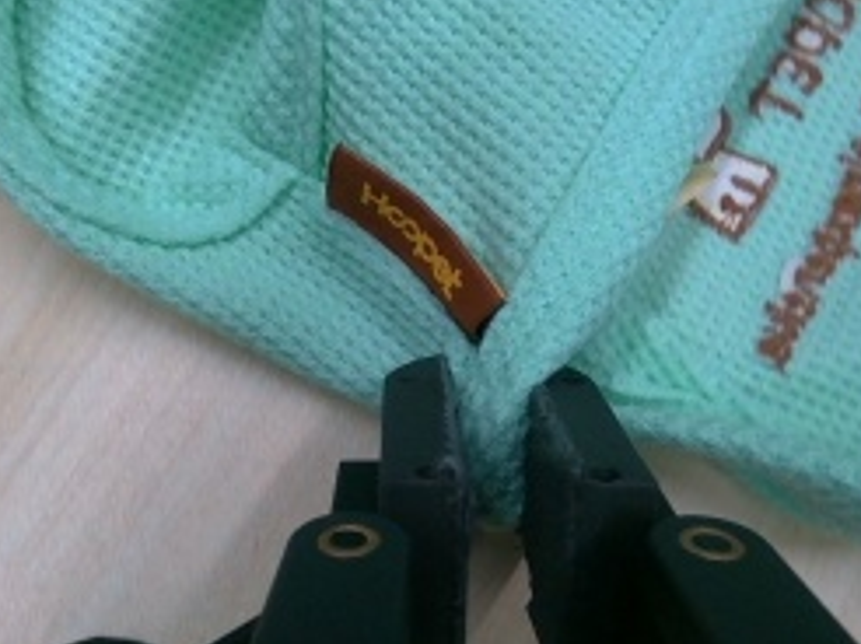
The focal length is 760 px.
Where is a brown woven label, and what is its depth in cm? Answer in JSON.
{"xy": [414, 239], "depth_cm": 9.7}
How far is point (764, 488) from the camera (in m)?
0.098
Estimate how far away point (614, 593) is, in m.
0.076
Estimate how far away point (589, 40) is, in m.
0.099
